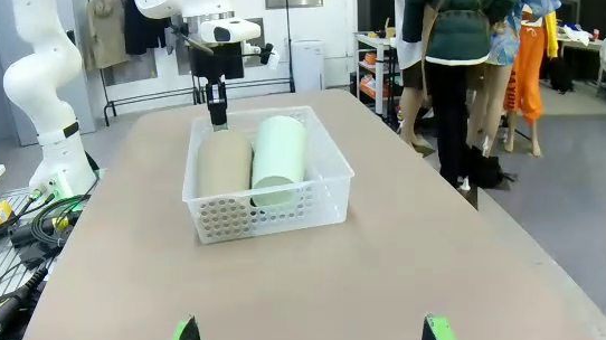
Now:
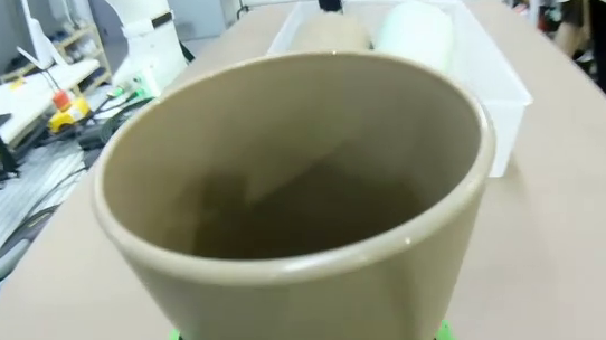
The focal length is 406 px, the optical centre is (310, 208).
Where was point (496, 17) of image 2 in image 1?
[339, 109]
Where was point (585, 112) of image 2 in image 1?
[403, 170]
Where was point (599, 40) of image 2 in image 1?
[438, 99]
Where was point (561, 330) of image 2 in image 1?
[391, 293]
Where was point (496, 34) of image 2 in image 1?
[339, 121]
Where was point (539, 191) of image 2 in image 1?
[370, 226]
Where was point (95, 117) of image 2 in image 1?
[21, 218]
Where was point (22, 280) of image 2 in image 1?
[39, 333]
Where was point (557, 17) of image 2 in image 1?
[400, 82]
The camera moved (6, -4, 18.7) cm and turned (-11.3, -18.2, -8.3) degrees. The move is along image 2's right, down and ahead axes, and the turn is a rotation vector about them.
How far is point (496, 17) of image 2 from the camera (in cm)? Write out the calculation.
In image 1: (339, 109)
Lens distortion: too large to triangulate
Estimated depth ≈ 65.0 cm
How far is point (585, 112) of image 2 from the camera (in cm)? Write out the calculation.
In image 1: (403, 170)
Lens distortion: too large to triangulate
Estimated depth ≈ 36.8 cm
